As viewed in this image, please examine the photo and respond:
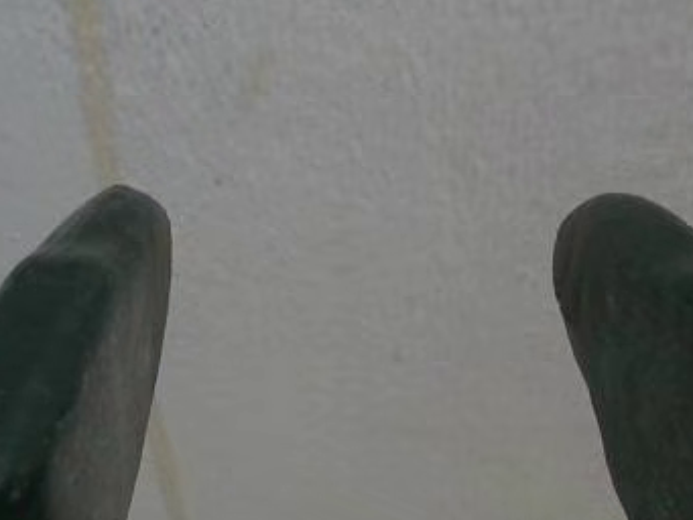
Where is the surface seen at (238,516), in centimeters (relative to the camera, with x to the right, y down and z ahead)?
(-3.8, 8.8, 28.9)

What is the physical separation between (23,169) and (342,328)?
0.314ft

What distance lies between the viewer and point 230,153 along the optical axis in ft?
0.650

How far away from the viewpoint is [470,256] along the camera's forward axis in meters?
0.203

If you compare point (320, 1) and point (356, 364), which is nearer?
point (320, 1)

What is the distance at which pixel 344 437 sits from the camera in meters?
0.254

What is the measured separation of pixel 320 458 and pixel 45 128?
0.429 ft

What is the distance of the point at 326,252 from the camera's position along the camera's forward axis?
0.694 feet

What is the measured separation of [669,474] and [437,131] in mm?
117

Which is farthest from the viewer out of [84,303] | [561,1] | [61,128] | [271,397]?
[271,397]

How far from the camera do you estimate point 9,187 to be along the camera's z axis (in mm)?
217

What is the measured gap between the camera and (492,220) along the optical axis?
0.196 metres

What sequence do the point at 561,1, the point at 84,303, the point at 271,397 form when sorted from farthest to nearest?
1. the point at 271,397
2. the point at 561,1
3. the point at 84,303

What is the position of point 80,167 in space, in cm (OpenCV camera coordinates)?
(-7.0, -2.4, 20.9)

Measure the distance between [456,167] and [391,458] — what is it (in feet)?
0.345

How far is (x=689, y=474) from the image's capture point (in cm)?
7.4

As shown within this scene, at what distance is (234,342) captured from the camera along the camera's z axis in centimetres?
23.7

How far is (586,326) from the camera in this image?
9.9cm

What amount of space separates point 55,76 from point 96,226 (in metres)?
0.125

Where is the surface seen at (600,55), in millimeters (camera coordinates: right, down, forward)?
(52, -42, 168)

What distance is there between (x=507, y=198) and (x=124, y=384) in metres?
0.130

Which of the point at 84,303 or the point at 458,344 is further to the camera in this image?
the point at 458,344
